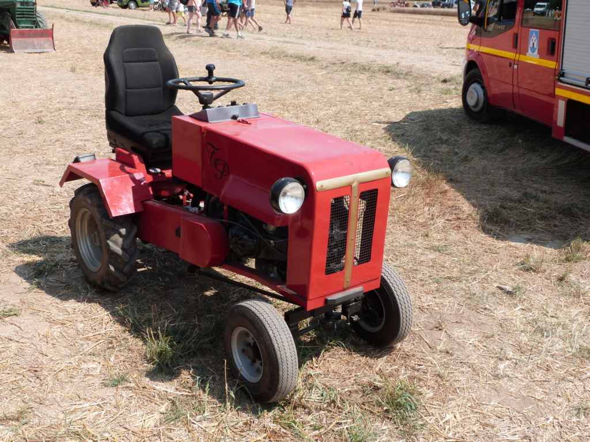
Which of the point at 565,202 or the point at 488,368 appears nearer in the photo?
the point at 488,368

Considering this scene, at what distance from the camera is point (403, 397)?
3.30 m

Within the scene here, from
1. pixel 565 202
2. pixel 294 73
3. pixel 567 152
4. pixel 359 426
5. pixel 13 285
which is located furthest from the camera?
pixel 294 73

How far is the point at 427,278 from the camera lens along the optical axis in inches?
187

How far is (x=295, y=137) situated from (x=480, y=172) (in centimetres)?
422

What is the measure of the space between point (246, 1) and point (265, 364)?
743 inches

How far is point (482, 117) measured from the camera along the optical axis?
342 inches

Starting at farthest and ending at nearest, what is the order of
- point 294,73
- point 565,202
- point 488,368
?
point 294,73
point 565,202
point 488,368

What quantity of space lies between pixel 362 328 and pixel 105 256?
180cm

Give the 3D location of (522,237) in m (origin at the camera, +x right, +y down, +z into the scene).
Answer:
(2.09, 0.16, 5.57)

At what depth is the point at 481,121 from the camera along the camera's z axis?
28.7 feet

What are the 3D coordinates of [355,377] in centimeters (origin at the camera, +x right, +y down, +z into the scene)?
(35, 92, 355)

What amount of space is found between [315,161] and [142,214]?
1685 millimetres

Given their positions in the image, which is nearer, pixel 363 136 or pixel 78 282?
pixel 78 282

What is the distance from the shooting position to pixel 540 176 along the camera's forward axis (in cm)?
696

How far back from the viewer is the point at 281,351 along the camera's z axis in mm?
3113

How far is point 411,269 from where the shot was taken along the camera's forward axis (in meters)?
4.90

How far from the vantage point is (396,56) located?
586 inches

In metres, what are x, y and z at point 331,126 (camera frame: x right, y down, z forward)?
(0.53, -1.37, 8.84)

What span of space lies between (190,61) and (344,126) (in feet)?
22.9

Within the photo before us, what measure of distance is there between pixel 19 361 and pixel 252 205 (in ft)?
5.51

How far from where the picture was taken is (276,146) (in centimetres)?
330
